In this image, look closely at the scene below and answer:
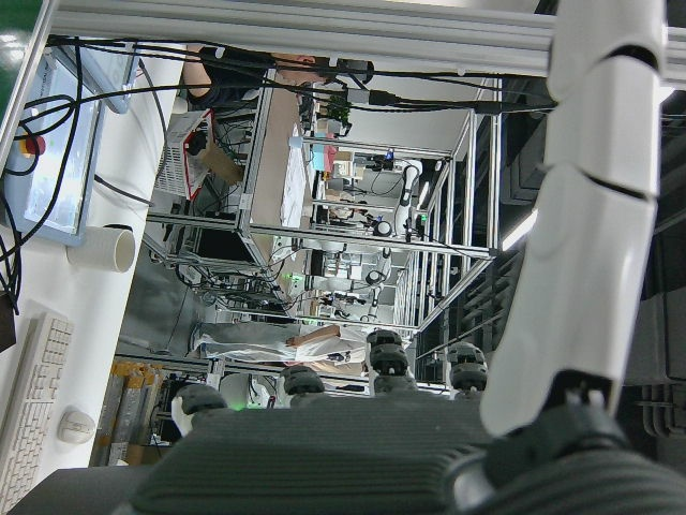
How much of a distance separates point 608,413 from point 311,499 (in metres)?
0.083

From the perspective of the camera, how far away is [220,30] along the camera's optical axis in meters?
0.540

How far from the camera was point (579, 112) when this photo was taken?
0.159m

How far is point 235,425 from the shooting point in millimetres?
179

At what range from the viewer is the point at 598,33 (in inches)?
6.37

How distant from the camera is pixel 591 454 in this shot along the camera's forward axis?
0.112 metres

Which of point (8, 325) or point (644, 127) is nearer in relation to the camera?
point (644, 127)

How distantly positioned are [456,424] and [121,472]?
73.1 cm

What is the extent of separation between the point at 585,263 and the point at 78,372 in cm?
106.2

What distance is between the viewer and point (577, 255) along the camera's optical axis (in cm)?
14.7

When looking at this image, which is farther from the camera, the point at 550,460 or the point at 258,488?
the point at 258,488

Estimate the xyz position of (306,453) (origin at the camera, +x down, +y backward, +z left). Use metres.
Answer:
(0.062, -0.161, 0.012)

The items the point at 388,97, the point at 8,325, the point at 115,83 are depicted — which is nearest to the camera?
the point at 388,97

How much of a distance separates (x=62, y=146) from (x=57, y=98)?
0.306 metres

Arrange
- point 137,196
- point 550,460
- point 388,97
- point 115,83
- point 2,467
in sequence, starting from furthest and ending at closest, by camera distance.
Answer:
point 137,196 → point 115,83 → point 2,467 → point 388,97 → point 550,460

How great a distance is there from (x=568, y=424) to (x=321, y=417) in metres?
0.098

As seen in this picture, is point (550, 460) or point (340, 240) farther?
point (340, 240)

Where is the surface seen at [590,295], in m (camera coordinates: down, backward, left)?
(0.010, -0.144, -0.071)

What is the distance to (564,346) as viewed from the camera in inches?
5.62

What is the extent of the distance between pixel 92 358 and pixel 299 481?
1035 mm

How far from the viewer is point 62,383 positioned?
941 mm

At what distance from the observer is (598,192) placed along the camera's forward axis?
0.484 ft

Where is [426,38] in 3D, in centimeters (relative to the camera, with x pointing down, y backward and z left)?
(-24.1, -53.8, -8.8)
